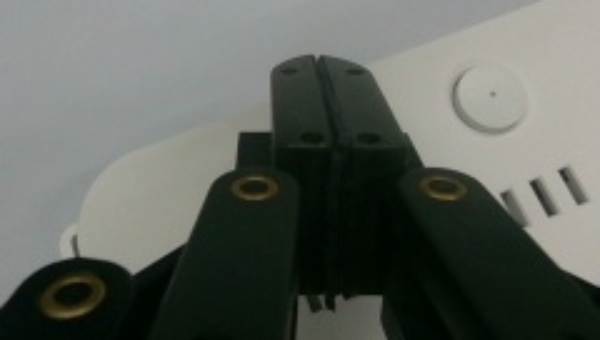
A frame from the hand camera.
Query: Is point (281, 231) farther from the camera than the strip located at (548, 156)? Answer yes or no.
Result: No.
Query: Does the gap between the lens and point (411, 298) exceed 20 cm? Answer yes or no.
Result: No.
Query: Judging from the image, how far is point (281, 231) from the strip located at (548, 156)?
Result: ~6.8 cm.
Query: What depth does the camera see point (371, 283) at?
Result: ~8.9 cm.
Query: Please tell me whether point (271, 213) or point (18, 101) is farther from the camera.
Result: Point (18, 101).
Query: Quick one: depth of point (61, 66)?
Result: ~15.4 cm.
